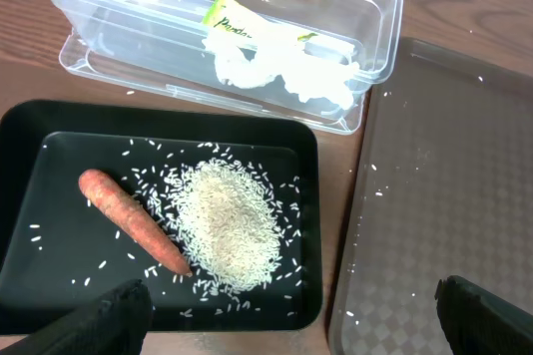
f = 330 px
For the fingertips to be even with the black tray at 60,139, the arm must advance 22.3 cm.
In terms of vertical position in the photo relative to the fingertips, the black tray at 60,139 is further up.
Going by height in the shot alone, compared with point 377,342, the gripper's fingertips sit higher.
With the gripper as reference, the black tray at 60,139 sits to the left.
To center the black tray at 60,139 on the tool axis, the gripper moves 22.2 cm to the left and 2.8 cm down.
